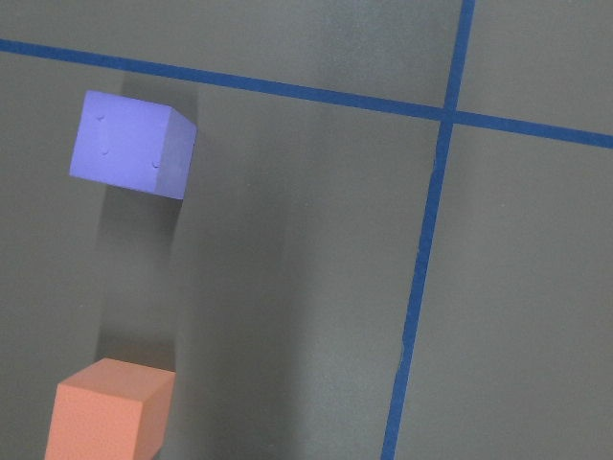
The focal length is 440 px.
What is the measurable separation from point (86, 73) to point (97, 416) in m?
0.266

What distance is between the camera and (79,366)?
361 millimetres

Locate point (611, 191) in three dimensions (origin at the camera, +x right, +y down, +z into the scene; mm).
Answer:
(237, -29, 342)

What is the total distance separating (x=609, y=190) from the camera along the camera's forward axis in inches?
13.47

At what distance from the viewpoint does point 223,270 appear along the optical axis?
1.168ft

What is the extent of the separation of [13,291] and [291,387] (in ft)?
0.794

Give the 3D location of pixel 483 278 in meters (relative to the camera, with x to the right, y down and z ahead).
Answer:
(0.138, 0.039, 0.346)

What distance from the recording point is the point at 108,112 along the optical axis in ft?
0.986

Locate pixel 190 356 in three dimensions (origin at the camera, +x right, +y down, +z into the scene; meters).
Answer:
(-0.094, 0.104, 0.356)

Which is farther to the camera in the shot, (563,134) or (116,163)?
(563,134)

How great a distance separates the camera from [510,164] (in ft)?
1.135

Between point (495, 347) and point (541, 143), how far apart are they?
16.4 cm

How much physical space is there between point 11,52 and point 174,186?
191mm

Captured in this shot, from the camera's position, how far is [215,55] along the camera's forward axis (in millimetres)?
359

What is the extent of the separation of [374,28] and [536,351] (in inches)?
11.21

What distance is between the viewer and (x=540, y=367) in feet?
1.125

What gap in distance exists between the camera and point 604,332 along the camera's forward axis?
341 millimetres

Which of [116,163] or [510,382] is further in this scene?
[510,382]

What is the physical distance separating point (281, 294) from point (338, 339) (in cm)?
5.8

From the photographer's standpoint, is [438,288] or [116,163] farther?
[438,288]

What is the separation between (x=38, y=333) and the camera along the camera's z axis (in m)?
0.363
